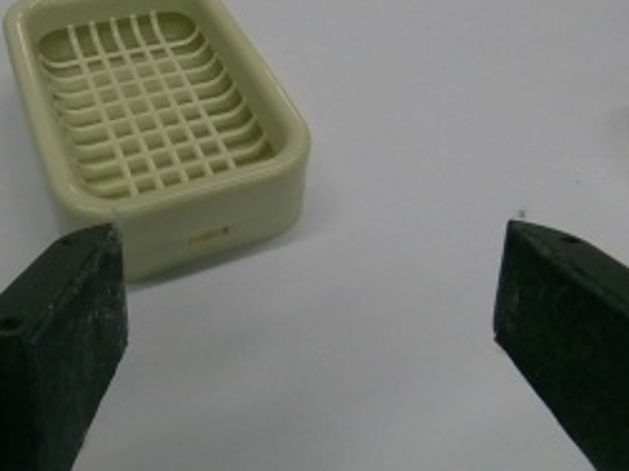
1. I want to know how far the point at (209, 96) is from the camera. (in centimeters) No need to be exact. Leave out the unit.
21
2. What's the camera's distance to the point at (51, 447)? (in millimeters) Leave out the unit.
67
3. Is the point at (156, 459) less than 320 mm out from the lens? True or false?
True.
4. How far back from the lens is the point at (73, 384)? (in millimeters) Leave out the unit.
74
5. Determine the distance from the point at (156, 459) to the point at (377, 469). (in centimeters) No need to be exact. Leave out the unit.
6
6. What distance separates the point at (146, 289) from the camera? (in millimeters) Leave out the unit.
172
